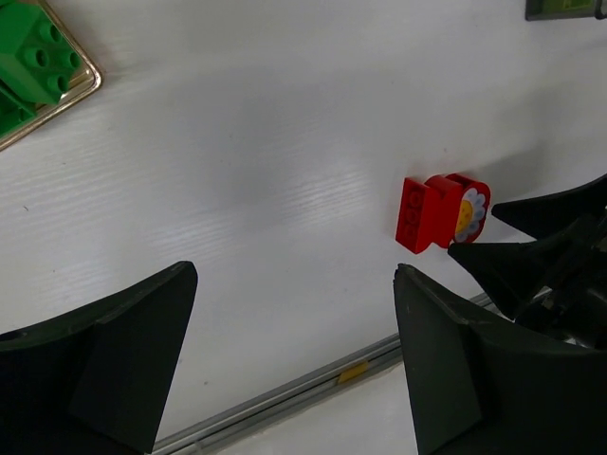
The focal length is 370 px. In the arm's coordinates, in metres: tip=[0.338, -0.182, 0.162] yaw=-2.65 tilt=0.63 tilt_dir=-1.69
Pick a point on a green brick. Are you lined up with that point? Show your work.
Green brick: pixel (39, 62)
Where the gripper would land, going straight down: (220, 184)
Gap right in the image ≈ -0.088 m
Gap up in the image ≈ 0.080 m
Image right, in the arm's axes = (cos(yaw), sin(yaw)) = (cos(-2.65), sin(-2.65)) = (-0.882, -0.472)
Image up, in the arm's axes = (-sin(yaw), cos(yaw)) = (0.472, -0.882)
Move = gap right × image right + gap up × image up = -0.088 × (-0.882, -0.472) + 0.080 × (0.472, -0.882) = (0.115, -0.029) m
Goal = tip + move = (0.338, -0.182) + (0.115, -0.029) = (0.453, -0.211) m
Distance to move = √(0.115² + (-0.029)²) = 0.119 m
Lined up (within 0.02 m)? 0.119 ≥ 0.02, so no
